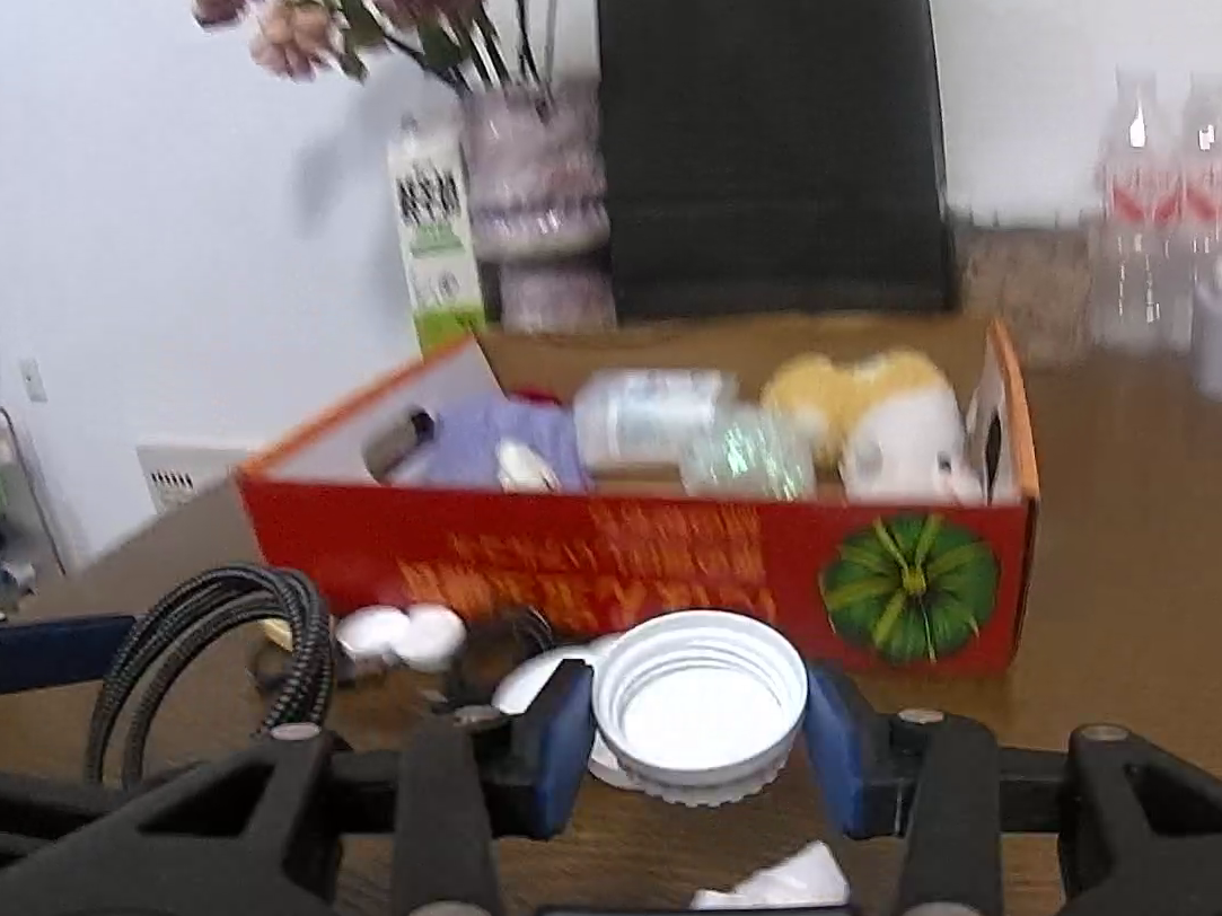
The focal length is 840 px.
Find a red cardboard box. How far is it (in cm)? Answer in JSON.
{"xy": [896, 584], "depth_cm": 27.0}
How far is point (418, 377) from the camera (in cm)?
46.9
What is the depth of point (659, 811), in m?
0.24
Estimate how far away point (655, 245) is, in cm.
63.1
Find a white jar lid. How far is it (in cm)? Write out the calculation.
Position in the image: (683, 722)
Endpoints: (679, 801), (717, 612)
Size in pixels = sqrt((717 - 679)^2 + (801 - 612)^2) = 193 px
Physical size ≈ 3.3 cm
Depth = focal length * physical size / size in pixels = 840 * 3.3 / 193 = 14.4 cm
